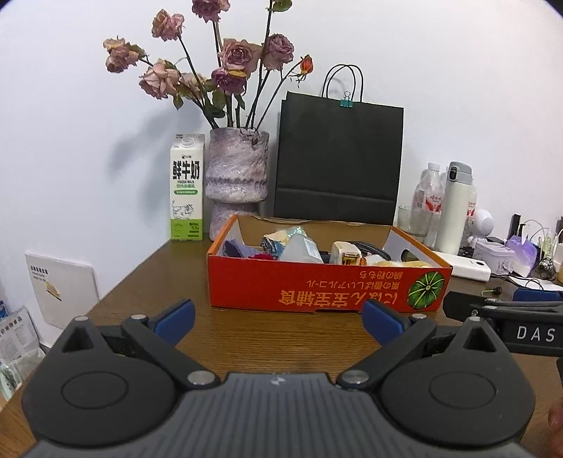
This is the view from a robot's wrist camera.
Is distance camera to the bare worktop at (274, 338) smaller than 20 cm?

no

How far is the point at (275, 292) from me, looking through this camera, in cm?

31.0 cm

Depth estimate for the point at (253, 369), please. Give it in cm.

22.5 cm

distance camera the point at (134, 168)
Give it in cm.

62.0 cm

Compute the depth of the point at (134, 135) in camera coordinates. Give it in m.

0.594 m

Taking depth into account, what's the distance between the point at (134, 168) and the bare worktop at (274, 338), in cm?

59.7 cm

